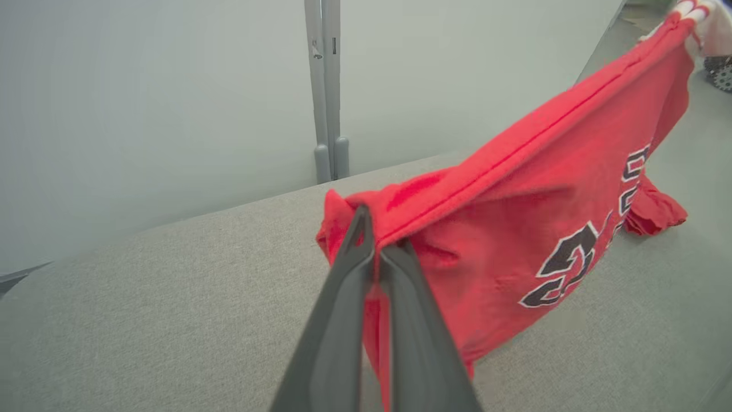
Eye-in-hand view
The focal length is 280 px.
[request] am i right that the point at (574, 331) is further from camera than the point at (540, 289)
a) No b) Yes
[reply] b
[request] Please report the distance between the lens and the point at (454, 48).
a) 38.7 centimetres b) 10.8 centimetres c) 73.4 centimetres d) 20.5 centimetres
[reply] c
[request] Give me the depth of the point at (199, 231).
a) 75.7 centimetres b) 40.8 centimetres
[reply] b
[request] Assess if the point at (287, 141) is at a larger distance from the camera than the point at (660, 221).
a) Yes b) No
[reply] a
